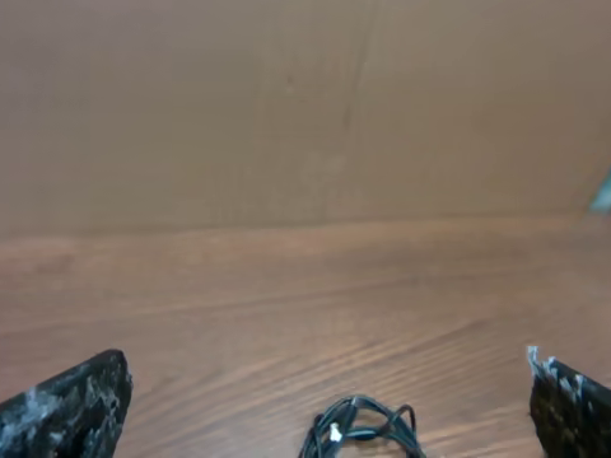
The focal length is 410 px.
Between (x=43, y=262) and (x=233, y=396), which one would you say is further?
(x=43, y=262)

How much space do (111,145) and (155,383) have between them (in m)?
0.30

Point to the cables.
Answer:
(360,430)

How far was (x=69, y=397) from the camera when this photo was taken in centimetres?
7.7

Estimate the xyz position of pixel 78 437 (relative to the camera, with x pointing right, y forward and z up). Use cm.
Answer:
(-4.4, 8.3, -4.0)

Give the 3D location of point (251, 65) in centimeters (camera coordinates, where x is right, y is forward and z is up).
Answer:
(-6.7, 52.7, 20.6)

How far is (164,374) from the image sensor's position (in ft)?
1.37

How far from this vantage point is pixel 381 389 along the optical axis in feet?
1.44

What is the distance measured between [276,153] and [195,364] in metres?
0.31

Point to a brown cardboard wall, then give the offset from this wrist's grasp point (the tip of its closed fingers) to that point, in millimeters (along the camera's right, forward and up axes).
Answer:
[311, 116], offset (3, 496, 194)

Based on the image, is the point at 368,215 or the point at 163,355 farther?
the point at 368,215

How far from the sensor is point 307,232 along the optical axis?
0.66 meters

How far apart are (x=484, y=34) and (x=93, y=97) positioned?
1.774 ft

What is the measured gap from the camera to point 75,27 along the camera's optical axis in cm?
45.1

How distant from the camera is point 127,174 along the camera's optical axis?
559mm

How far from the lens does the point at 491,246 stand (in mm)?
717

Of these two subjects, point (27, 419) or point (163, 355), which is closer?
point (27, 419)

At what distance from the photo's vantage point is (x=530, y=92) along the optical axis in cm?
68.5

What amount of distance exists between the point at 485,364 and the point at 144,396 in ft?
1.25
